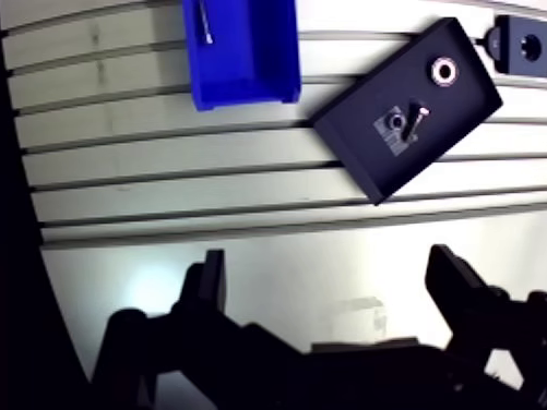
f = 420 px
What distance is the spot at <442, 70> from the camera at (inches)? Depth: 17.6 inches.
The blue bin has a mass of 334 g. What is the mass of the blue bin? The blue bin has a mass of 334 g.
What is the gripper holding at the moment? The gripper does not appear to be holding anything.
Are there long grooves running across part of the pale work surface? Yes, there are
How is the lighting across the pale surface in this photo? Uneven, with a bright glare spot
